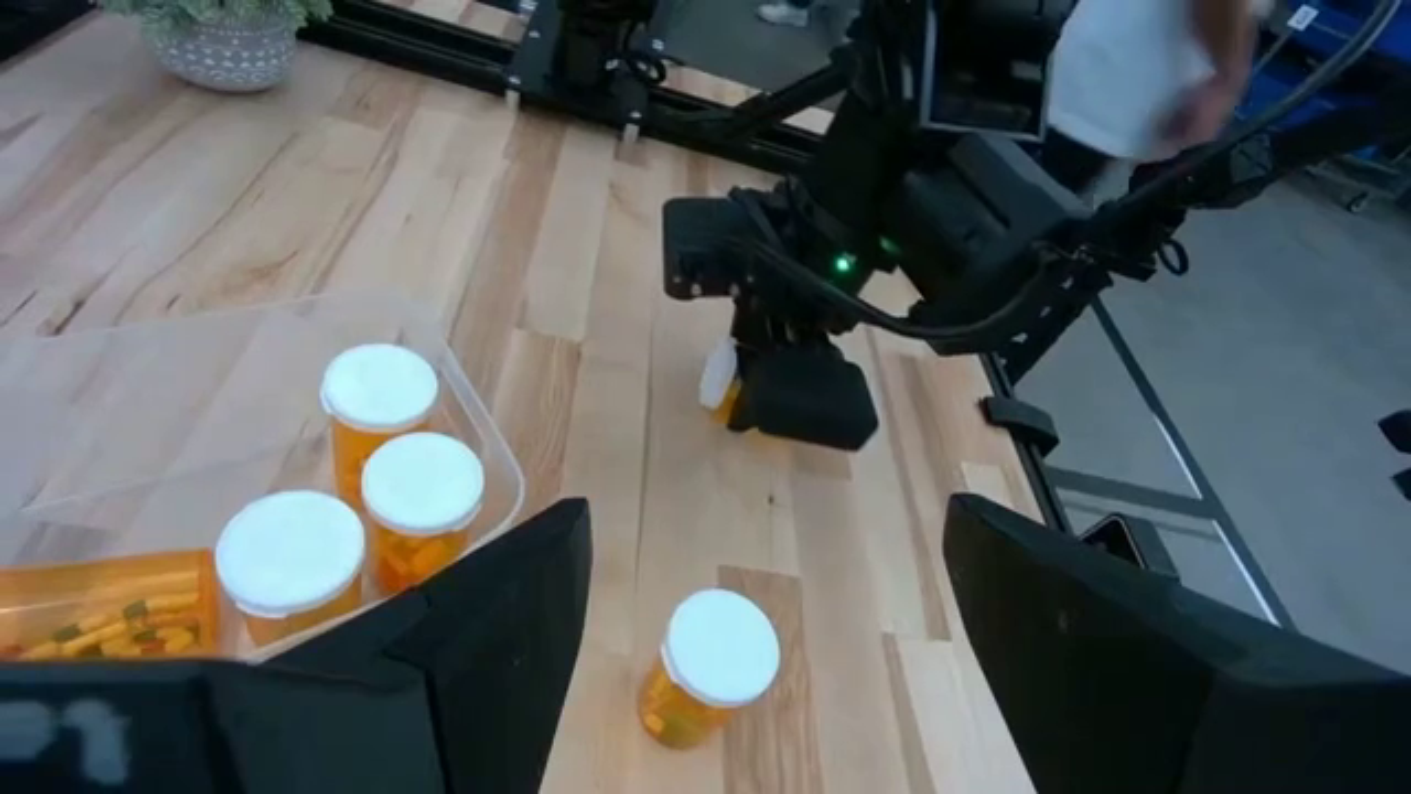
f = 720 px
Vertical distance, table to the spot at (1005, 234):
8.1 inches
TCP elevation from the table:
9.1 inches
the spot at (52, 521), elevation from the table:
0.0 inches
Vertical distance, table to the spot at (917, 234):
7.3 inches
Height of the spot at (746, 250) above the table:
5.0 inches
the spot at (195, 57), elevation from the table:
1.3 inches
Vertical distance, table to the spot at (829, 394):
3.7 inches
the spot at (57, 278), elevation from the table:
0.0 inches
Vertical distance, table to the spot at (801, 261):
5.2 inches
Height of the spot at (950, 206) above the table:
7.9 inches
